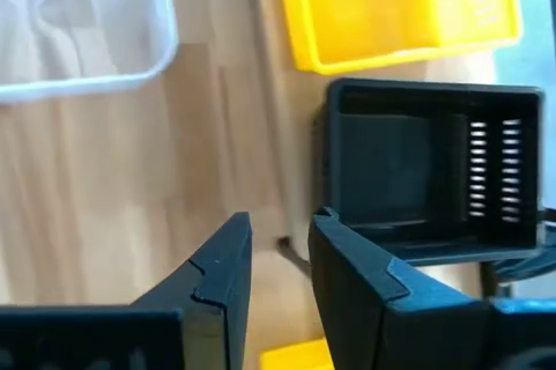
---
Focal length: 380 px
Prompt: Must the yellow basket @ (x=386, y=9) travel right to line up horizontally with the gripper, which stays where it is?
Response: no

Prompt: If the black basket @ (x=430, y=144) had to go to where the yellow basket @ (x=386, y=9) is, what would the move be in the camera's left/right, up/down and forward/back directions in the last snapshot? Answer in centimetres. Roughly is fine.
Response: 3 centimeters to the left, 11 centimeters up, 1 centimeter forward

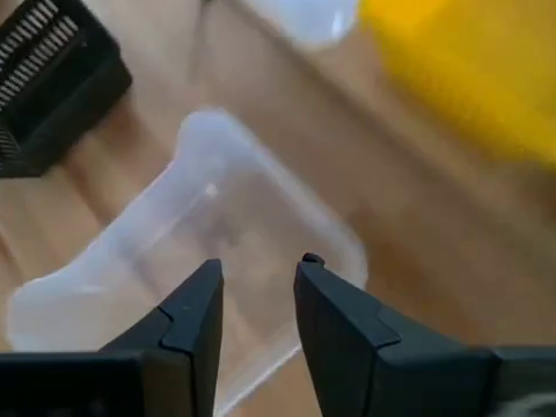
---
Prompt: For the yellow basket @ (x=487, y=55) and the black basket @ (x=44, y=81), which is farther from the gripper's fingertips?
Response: the black basket

